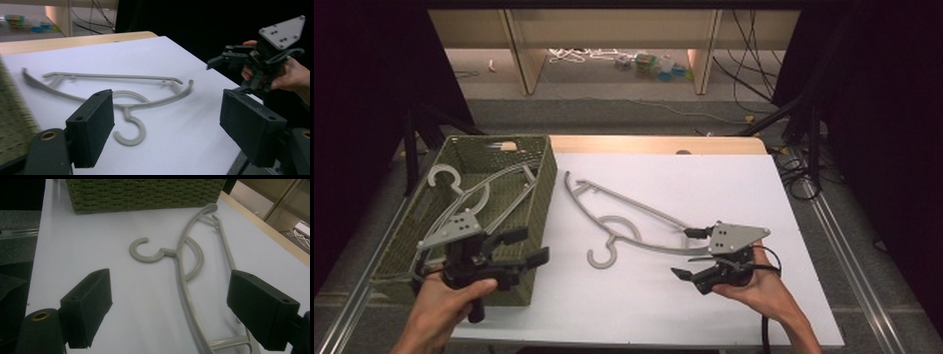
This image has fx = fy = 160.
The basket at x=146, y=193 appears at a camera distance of 36 centimetres.
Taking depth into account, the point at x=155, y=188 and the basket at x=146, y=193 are 2 centimetres apart.
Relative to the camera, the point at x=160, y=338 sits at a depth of 19 centimetres.
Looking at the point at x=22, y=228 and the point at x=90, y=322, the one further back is the point at x=22, y=228.
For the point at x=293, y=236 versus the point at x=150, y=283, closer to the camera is the point at x=150, y=283.
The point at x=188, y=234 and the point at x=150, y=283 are 16 centimetres apart.
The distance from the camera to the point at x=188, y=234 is 35 centimetres.
